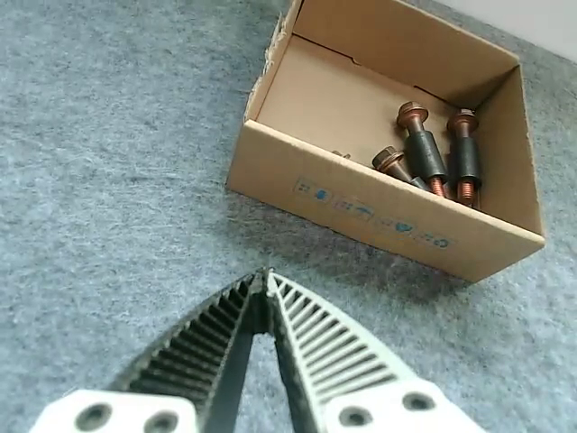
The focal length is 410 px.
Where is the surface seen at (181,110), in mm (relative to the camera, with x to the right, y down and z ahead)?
(-61, -61, 232)

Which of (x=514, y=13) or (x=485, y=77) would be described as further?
(x=514, y=13)

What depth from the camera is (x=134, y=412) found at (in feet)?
0.234

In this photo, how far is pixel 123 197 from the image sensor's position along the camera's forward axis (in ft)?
0.638

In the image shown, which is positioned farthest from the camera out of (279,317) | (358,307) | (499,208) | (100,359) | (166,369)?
(499,208)

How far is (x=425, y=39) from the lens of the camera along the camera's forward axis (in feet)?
0.870

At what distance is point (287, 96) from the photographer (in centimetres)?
25.9

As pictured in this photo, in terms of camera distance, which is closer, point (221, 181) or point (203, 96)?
point (221, 181)

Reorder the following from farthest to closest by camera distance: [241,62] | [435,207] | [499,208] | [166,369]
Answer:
[241,62] → [499,208] → [435,207] → [166,369]

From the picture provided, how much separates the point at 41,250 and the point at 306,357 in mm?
135

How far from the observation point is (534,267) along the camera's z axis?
0.817ft

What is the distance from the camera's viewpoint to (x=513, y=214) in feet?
0.723

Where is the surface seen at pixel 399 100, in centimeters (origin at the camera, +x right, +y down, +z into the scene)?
(7.9, -8.3, 29.0)

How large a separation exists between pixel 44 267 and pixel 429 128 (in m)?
0.245

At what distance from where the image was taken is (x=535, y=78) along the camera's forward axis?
370mm

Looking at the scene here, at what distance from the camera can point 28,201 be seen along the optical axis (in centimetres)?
18.0

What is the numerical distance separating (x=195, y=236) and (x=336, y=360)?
0.394 feet

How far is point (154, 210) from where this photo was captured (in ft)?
0.642

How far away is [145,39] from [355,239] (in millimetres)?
177

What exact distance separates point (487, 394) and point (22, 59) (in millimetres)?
294

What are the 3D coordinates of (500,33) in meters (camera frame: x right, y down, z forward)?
(0.205, -0.177, 0.394)

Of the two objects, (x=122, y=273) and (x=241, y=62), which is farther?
(x=241, y=62)

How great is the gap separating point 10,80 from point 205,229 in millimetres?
128
